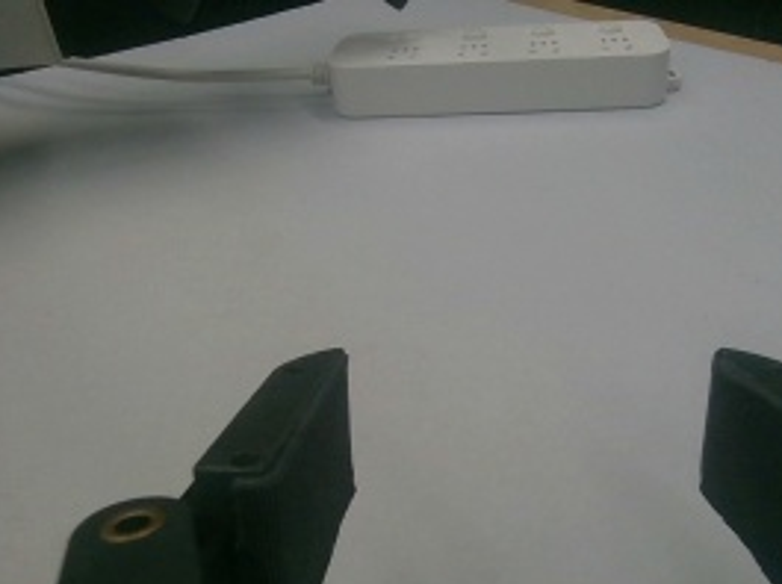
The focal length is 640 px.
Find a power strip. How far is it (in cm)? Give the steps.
Pixel: (579, 66)
Opposite edges: (328, 76), (667, 63)
Apparent size = √((667 - 328)² + (76 - 63)²) = 339 px
True size ≈ 19.4 cm
Depth = focal length × true size / apparent size = 640 × 19.4 / 339 = 36.6 cm
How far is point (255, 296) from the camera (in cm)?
25.6
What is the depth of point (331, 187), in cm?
32.4
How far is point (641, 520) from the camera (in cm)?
17.1
